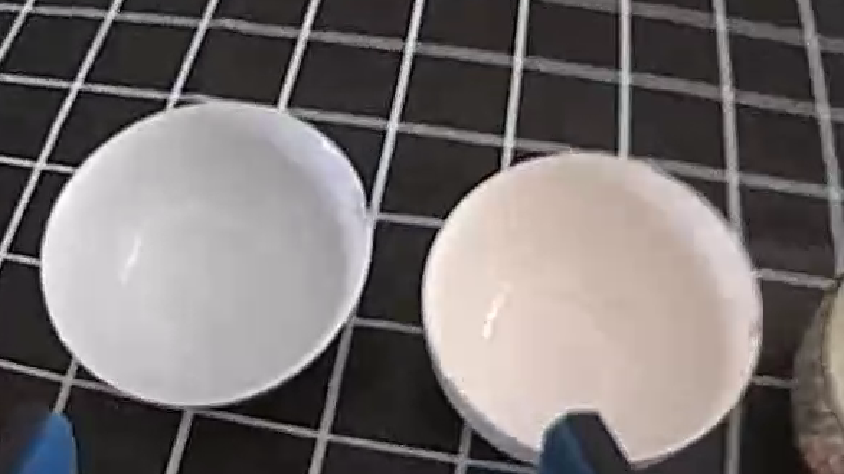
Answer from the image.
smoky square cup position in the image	Not in the image.
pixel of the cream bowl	<591, 304>
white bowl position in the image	<208, 249>
